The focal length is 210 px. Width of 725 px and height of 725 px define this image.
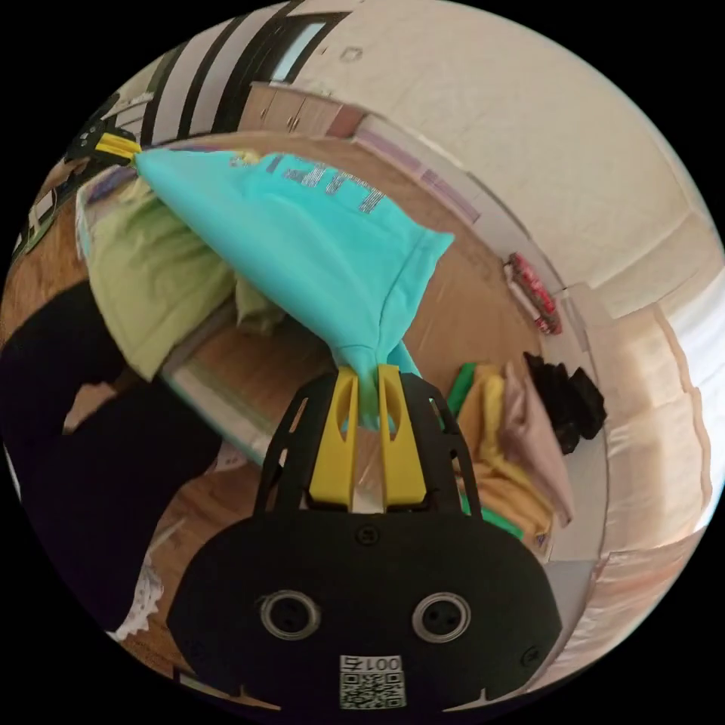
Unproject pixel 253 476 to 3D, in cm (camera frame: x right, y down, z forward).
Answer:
(-42.0, 41.0, 67.6)

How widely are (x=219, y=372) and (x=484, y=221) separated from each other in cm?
214.9

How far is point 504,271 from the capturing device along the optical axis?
142.6 cm

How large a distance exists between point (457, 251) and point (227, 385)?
1179 millimetres

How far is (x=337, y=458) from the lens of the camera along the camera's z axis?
0.070 metres

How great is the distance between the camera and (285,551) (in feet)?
0.127

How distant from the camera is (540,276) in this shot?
147.8 centimetres

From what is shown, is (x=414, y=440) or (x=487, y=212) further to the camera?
(x=487, y=212)

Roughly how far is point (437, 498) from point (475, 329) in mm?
739

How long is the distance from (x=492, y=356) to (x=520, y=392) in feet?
1.191

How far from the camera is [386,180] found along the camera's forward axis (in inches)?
39.09

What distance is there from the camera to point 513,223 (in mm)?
1299

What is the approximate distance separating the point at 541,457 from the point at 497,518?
150 millimetres

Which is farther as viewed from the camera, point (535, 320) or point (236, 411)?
point (535, 320)

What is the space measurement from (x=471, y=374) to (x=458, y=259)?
72.6cm

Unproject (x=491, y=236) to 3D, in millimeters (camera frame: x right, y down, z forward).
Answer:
(1142, -1182, 1478)

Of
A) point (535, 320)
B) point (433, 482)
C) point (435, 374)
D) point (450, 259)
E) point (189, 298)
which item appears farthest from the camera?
point (535, 320)

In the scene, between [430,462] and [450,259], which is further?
[450,259]

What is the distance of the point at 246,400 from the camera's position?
23.7cm

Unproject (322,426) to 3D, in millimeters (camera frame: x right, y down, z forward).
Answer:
(-16, 23, 80)

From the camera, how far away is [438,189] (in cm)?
137.9

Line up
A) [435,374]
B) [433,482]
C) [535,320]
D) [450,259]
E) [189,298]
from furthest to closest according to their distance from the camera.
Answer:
[535,320] → [450,259] → [435,374] → [189,298] → [433,482]

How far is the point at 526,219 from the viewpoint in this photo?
1.218 m
